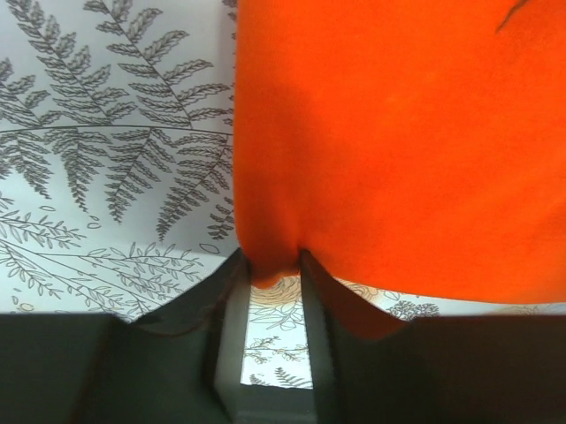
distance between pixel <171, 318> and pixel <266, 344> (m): 0.14
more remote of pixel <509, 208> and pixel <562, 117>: pixel <509, 208>
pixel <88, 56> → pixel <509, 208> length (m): 0.14
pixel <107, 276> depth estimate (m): 0.16
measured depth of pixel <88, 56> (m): 0.09
